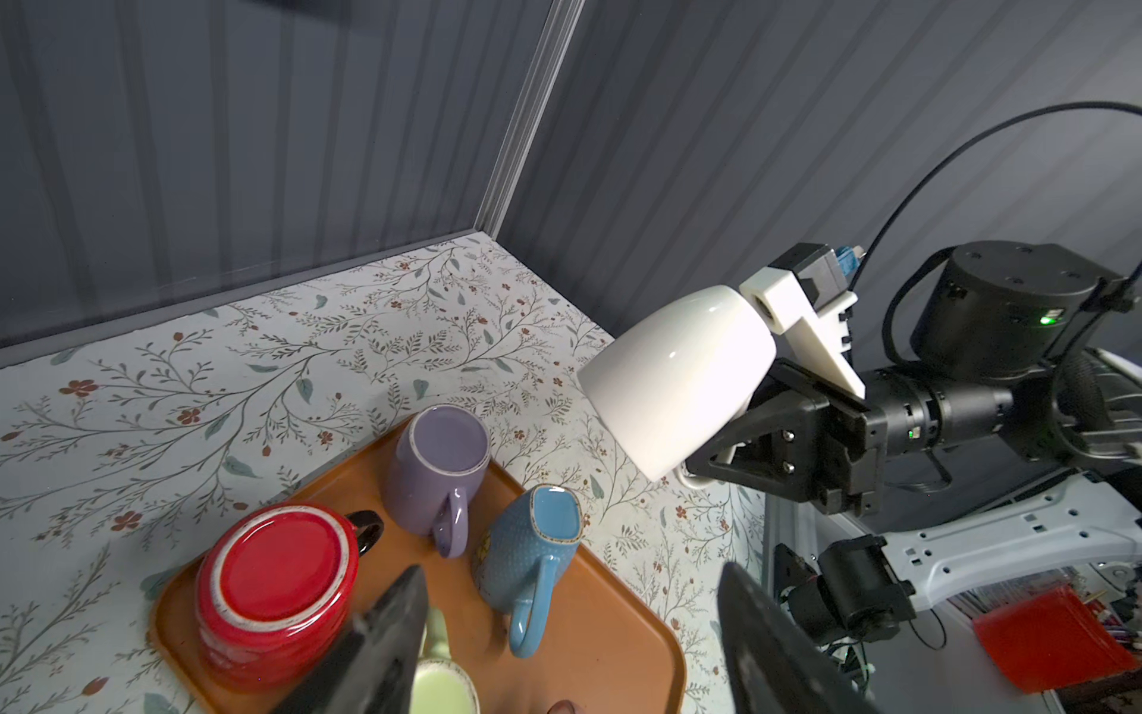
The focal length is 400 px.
Query: With pixel x increasing to the right, is the image centre's x minus the red mug @ <278, 575>'s x-coordinate negative or positive?
Result: Positive.
Query: A vertical line sweeps across the photo from right to left. Which does it reach last, the purple mug @ <435, 470> or the white mug @ <674, 378>?
Result: The purple mug.
Query: Trimming a strip off just one side edge, which side, left or right, would you crop to cut out the red mug @ <278, 575> but keep the white mug @ <674, 378>?
Result: Left.
Query: If the image is covered over from the bottom upward, is the blue mug @ <531, 544> hidden before the white mug @ <674, 378>?
Result: Yes.
